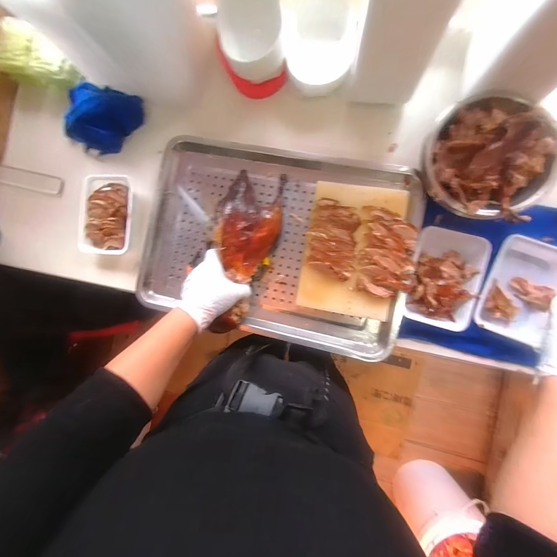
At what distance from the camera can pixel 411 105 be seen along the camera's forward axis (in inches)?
23.81

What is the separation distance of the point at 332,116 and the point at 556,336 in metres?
0.51

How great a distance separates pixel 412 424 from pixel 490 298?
3.346 ft

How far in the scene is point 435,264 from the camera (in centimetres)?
46.9

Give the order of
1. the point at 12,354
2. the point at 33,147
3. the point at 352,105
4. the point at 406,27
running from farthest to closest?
the point at 12,354 > the point at 33,147 > the point at 352,105 > the point at 406,27

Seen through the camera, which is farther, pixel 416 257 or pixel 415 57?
pixel 416 257

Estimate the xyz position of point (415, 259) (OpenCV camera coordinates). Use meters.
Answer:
(0.241, -0.033, 0.477)

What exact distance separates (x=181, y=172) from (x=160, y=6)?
0.24 metres

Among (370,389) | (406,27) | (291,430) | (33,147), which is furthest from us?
(370,389)

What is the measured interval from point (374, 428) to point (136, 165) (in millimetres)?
1267

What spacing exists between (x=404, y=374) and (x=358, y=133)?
1069 mm

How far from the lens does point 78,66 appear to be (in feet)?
1.63

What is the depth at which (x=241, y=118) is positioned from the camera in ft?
1.84

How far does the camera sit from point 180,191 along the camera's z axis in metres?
0.52

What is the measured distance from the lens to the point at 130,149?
58.6 cm

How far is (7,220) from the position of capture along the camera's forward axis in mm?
589

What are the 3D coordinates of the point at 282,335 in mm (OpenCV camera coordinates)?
(8, 106, 500)

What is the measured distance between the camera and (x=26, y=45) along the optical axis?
1.717 ft

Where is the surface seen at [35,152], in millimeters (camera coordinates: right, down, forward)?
(-559, -291, 595)

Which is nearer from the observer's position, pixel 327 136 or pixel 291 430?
pixel 291 430

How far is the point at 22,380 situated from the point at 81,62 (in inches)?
41.46

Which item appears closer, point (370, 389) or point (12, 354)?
point (12, 354)

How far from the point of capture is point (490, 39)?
0.45 m
